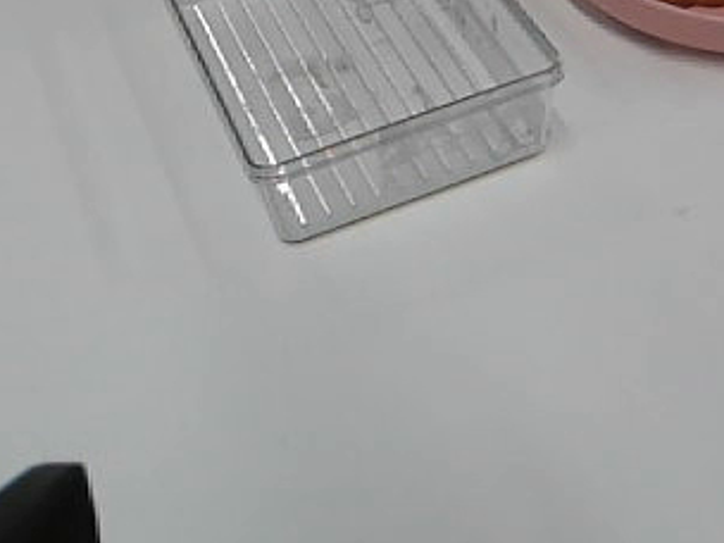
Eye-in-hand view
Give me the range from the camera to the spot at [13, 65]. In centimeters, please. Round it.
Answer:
About 57 cm.
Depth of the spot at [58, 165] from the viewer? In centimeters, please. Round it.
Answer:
About 52 cm.
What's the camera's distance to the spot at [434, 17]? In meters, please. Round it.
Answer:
About 0.56 m.
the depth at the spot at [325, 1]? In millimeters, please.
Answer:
About 577 mm.
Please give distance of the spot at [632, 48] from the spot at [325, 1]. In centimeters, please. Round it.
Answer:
About 15 cm.
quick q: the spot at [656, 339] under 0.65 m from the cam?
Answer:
Yes.
